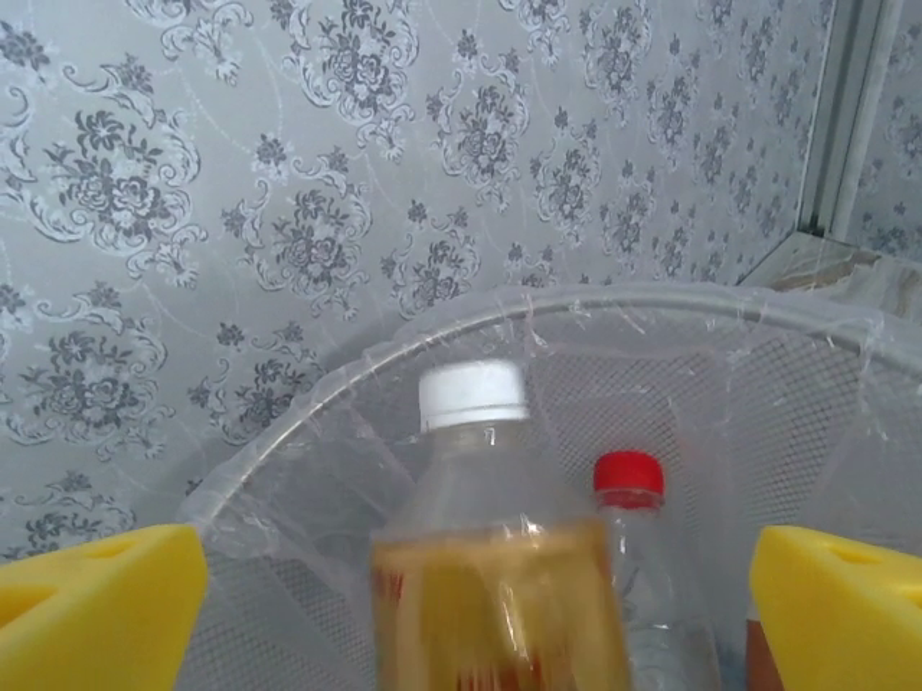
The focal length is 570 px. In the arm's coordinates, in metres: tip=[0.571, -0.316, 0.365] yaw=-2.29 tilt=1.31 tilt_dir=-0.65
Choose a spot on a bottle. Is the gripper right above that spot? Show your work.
Bottle: at (494, 598)
Going straight down, the gripper lands at: (533, 671)
Error right in the picture ~ -0.006 m
Error up in the picture ~ 0.013 m
Picture right, in the arm's axes = (cos(yaw), sin(yaw)) = (cos(-2.29), sin(-2.29)) = (-0.659, -0.752)
Picture up, in the arm's axes = (-sin(yaw), cos(yaw)) = (0.752, -0.659)
Move = error right * picture right + error up * picture up = -0.006 * (-0.659, -0.752) + 0.013 * (0.752, -0.659) = (0.014, -0.004) m
Target = tip + move = (0.571, -0.316) + (0.014, -0.004) = (0.585, -0.320) m
Distance to move = sqrt(0.014**2 + (-0.004)**2) = 0.015 m
Lined up (within 0.02 m)? 0.015 < 0.02, so yes
